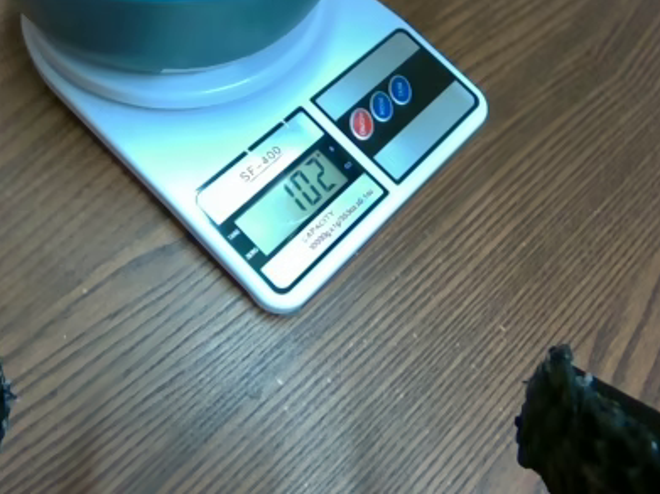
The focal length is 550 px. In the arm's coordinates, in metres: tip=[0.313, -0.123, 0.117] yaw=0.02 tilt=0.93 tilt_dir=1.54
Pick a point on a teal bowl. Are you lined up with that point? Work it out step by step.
Teal bowl: at (184, 31)
Spot straight below the gripper: (249, 432)
Gap right in the picture ≈ -0.029 m
Gap up in the picture ≈ 0.119 m
Picture right, in the arm's axes = (cos(yaw), sin(yaw)) = (cos(0.02), sin(0.02)) = (1.000, 0.020)
Picture up, in the arm's axes = (-sin(yaw), cos(yaw)) = (-0.020, 1.000)
Move = gap right × picture right + gap up × picture up = -0.029 × (1.000, 0.020) + 0.119 × (-0.020, 1.000) = (-0.031, 0.118) m
Goal = tip + move = (0.313, -0.123) + (-0.031, 0.118) = (0.282, -0.005) m
Distance to move = √((-0.031)² + 0.118²) = 0.122 m
Lined up (within 0.02 m)? 0.122 ≥ 0.02, so no
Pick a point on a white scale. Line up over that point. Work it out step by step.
White scale: at (286, 142)
Spot straight below the gripper: (249, 432)
Gap right in the picture ≈ 0.011 m
Gap up in the picture ≈ 0.116 m
Picture right, in the arm's axes = (cos(yaw), sin(yaw)) = (cos(0.02), sin(0.02)) = (1.000, 0.020)
Picture up, in the arm's axes = (-sin(yaw), cos(yaw)) = (-0.020, 1.000)
Move = gap right × picture right + gap up × picture up = 0.011 × (1.000, 0.020) + 0.116 × (-0.020, 1.000) = (0.009, 0.116) m
Goal = tip + move = (0.313, -0.123) + (0.009, 0.116) = (0.322, -0.007) m
Distance to move = √(0.009² + 0.116²) = 0.116 m
Already lined up (within 0.02 m)? 0.116 ≥ 0.02, so no
